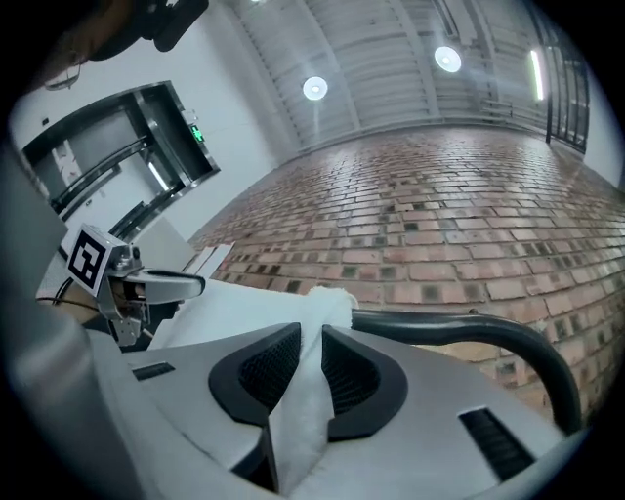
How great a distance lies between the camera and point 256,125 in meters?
2.640

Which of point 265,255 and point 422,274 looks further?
point 265,255

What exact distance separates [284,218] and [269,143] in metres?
3.362

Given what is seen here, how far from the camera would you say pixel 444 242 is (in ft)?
1.100

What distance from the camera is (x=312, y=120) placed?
305.0 cm

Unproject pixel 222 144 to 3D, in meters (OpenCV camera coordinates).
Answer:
(-1.615, -1.847, 2.023)

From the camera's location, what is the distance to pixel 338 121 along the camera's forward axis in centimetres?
292.0

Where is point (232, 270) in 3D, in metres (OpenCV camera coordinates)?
(-0.377, 0.105, 0.631)

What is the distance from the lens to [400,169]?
76.4cm

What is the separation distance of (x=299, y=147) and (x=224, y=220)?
3.283 meters

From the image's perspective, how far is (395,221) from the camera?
0.473 meters

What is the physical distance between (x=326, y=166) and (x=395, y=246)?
132.6 cm

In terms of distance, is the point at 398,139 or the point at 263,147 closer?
the point at 398,139

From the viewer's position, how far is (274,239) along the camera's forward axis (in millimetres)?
682

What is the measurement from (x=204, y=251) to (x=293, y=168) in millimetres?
1766

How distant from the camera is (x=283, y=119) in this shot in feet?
9.789

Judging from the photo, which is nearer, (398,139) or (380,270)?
(380,270)
